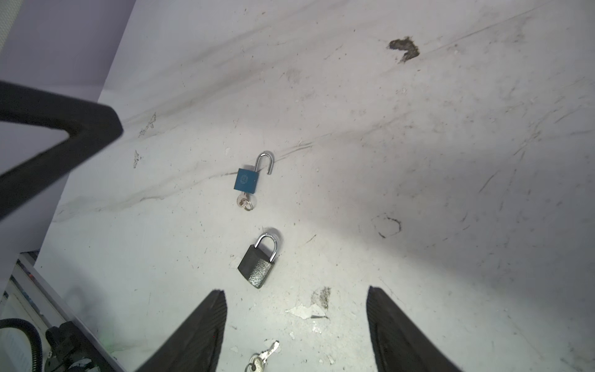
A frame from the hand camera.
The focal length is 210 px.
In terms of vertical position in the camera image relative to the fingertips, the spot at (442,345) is further down.
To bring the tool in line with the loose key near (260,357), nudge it left.
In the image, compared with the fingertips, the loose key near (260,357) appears lower.
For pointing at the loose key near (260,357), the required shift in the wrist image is down.
